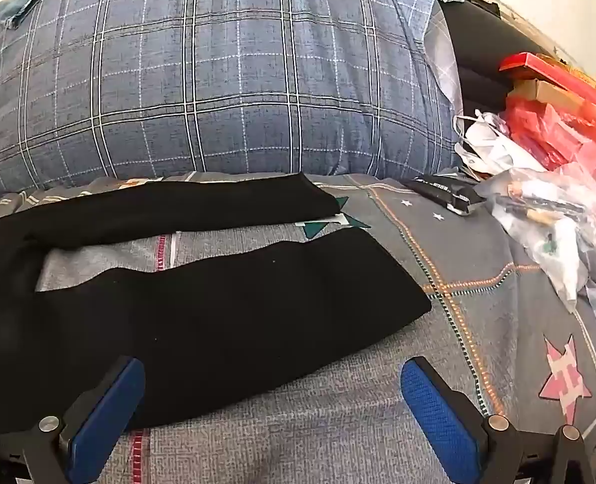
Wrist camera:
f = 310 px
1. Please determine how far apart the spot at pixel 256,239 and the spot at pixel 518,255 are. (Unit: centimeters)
Estimated: 33.4 cm.
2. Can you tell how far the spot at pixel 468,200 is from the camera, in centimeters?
Its depth is about 36.9 cm.
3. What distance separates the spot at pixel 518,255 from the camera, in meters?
Its depth is about 0.322 m.
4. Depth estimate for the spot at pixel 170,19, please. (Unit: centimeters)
Its depth is about 36.4 cm.
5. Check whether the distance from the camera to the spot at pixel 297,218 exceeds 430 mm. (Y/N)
N
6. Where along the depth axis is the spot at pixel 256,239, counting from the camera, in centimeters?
I'd say 27.6 cm.
